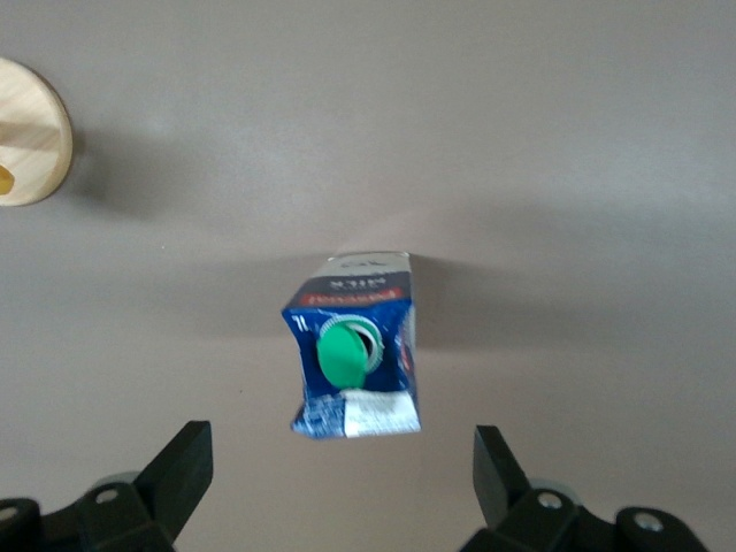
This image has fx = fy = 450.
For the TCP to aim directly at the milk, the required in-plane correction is 0.001 metres to the right and 0.019 metres up.
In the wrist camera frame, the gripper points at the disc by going up.
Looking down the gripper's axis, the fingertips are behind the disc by 0.237 metres.
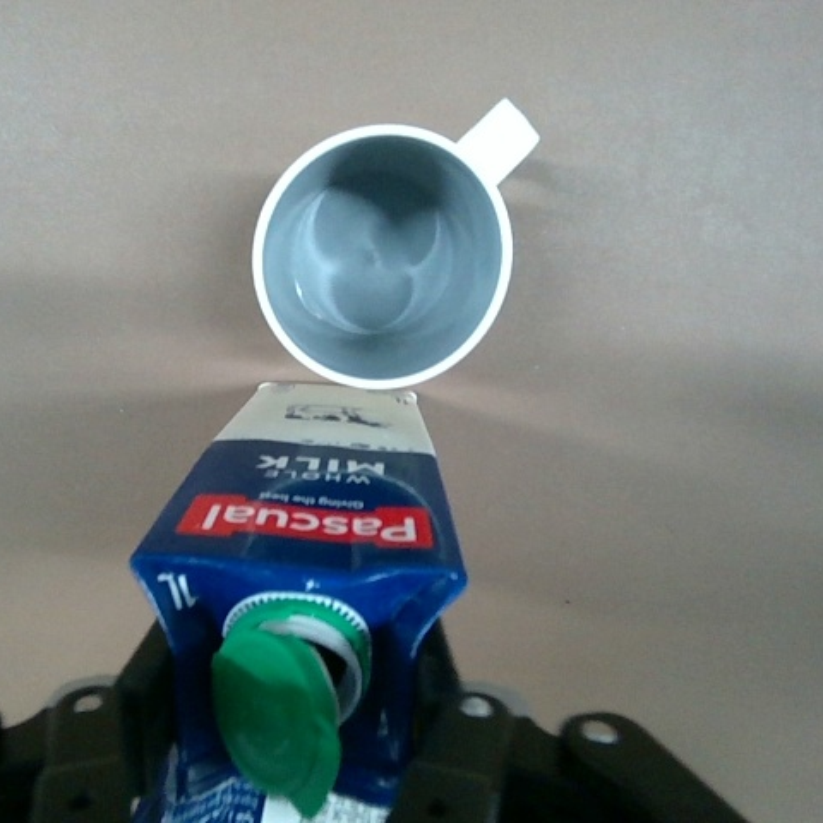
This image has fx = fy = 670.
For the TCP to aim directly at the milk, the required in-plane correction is 0.001 metres to the right and 0.039 metres up.
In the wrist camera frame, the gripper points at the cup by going up.
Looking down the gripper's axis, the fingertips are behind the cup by 0.140 metres.
